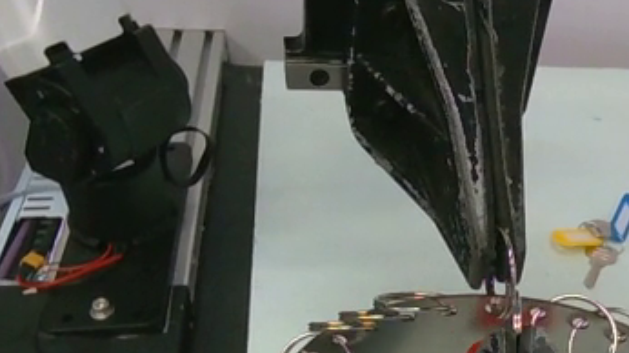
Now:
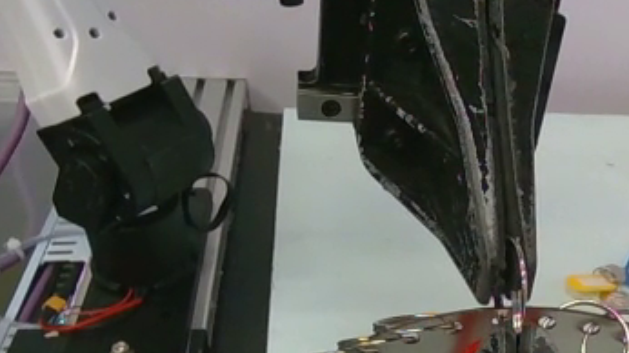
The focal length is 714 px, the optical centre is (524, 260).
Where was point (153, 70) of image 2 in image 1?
[124, 18]
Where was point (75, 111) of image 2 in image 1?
[43, 62]
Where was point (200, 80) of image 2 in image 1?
[177, 32]
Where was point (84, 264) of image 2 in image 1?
[61, 220]
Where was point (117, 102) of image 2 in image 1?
[87, 52]
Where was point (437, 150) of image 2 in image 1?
moved
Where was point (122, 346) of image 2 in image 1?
[102, 302]
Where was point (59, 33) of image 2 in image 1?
out of view
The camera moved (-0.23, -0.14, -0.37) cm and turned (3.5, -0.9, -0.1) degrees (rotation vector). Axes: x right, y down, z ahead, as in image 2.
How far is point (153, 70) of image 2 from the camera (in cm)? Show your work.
Same point in image 1: (124, 18)
Lens distortion: small
Corrected for the turn = (124, 18) rotated by (-3.5, 0.9, 0.1) degrees = (146, 67)
Disparity in x = 146 - 153 = -7 px, too small to triangulate
Depth ≈ 43.8 cm
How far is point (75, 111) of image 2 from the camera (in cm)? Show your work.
Same point in image 1: (43, 62)
Lens distortion: too large to triangulate
Depth ≈ 40.3 cm
